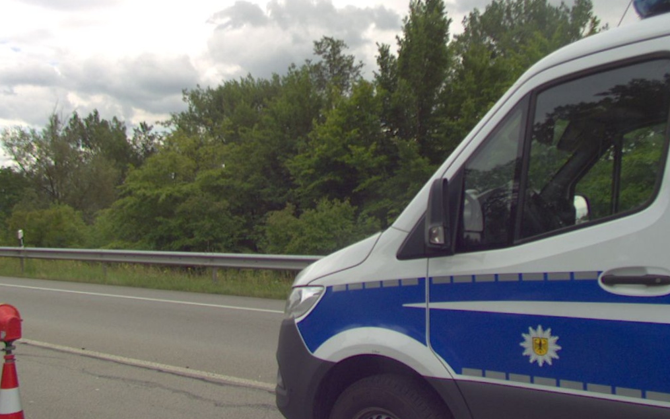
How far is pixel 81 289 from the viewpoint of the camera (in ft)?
48.0

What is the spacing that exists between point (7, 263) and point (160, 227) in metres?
6.24

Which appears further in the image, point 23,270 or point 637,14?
point 23,270

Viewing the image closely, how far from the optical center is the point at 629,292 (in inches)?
103

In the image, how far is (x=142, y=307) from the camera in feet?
37.5

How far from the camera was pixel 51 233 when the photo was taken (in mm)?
26844

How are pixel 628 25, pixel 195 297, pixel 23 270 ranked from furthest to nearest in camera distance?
pixel 23 270 → pixel 195 297 → pixel 628 25

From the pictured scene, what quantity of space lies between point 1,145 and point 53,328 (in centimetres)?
4666

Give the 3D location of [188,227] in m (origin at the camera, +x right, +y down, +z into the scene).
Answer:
(-4.71, 0.57, 20.61)

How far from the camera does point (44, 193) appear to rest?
49098 millimetres

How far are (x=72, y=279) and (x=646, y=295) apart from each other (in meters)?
16.0

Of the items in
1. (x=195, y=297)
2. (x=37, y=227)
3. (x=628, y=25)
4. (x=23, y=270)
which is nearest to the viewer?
(x=628, y=25)

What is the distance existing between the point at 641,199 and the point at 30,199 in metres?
46.9

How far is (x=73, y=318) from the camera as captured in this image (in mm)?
10147

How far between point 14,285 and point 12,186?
38.5m

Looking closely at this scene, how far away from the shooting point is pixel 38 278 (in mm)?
16989

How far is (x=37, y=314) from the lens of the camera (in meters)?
10.5

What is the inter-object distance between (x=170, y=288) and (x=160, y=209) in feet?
25.9

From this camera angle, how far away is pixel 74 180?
50.5 m

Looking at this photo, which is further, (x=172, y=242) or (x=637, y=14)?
(x=172, y=242)

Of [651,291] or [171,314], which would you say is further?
[171,314]

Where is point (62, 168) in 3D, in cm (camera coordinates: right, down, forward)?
(-2148, -316, 5013)

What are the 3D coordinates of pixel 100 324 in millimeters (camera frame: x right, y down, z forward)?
(-3496, 1662, 9484)
